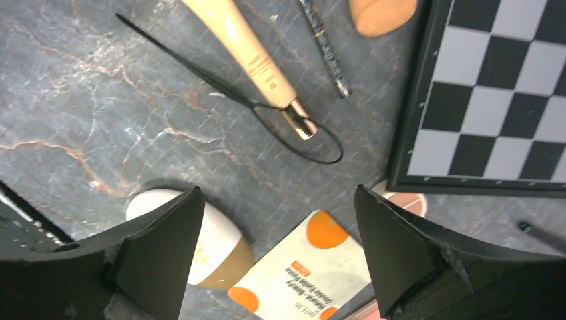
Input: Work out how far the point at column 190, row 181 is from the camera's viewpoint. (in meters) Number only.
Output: 0.216
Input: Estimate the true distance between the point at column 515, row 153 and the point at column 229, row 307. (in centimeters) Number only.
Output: 27.8
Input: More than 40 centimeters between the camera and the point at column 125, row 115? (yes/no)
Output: No.
